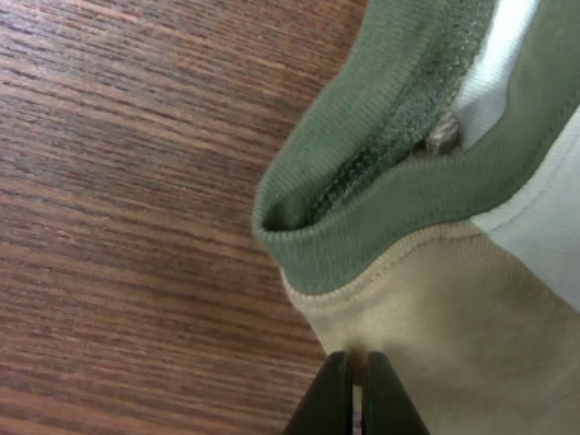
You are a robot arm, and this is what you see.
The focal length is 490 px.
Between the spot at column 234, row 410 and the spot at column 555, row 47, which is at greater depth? spot at column 234, row 410
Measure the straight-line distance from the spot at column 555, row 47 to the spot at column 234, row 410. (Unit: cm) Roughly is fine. 10
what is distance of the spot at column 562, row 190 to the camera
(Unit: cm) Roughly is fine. 9
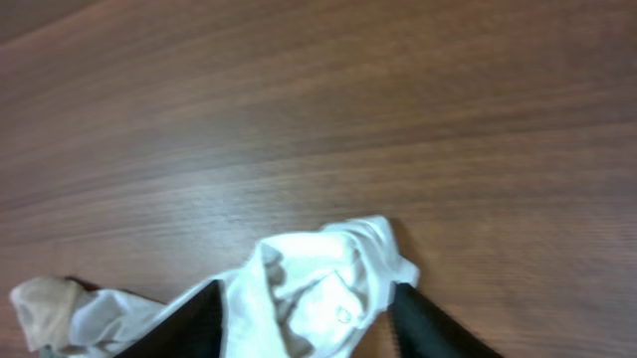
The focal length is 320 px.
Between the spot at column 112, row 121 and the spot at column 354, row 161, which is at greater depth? spot at column 112, row 121
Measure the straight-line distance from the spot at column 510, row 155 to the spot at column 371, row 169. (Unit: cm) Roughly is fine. 8
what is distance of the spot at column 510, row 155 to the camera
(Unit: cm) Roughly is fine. 19
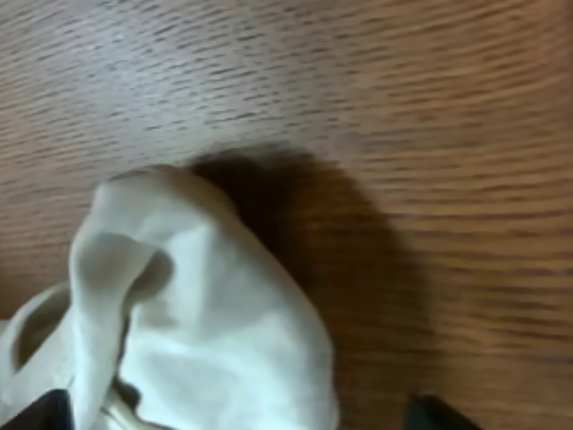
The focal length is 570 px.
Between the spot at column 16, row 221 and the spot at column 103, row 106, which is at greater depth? spot at column 16, row 221
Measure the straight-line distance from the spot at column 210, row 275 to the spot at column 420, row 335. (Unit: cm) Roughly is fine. 5
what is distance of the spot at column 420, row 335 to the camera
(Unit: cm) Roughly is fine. 14
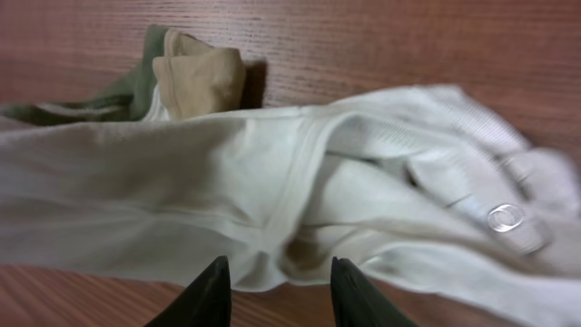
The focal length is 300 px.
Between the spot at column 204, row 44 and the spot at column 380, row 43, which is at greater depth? spot at column 204, row 44
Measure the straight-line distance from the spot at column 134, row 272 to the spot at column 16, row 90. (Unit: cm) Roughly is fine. 25
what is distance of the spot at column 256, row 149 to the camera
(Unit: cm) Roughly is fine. 13
